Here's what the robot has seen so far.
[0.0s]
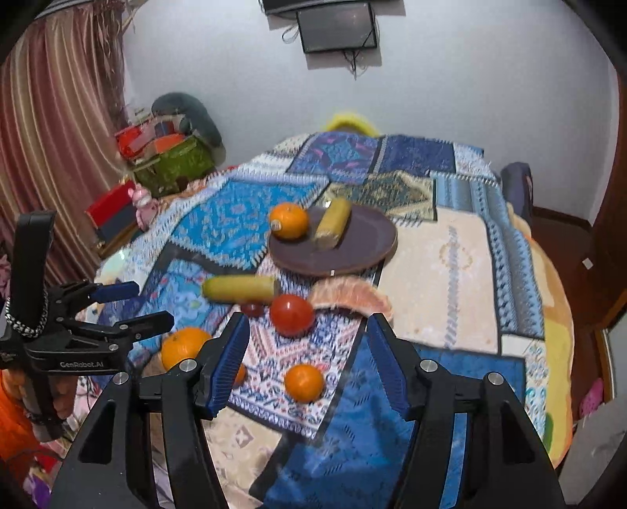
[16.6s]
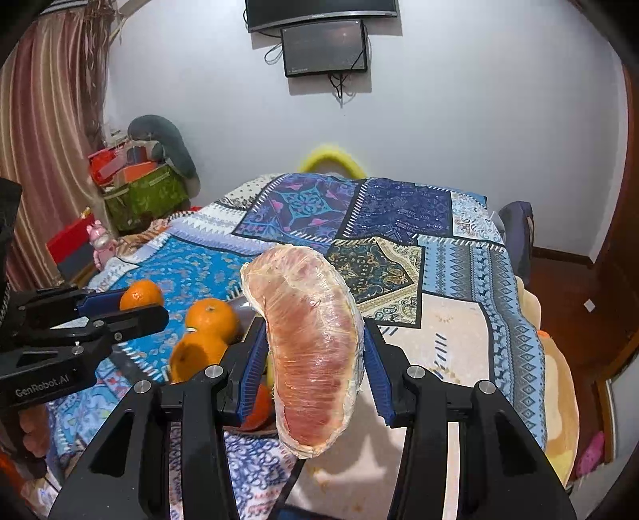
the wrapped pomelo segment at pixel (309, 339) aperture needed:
4 cm
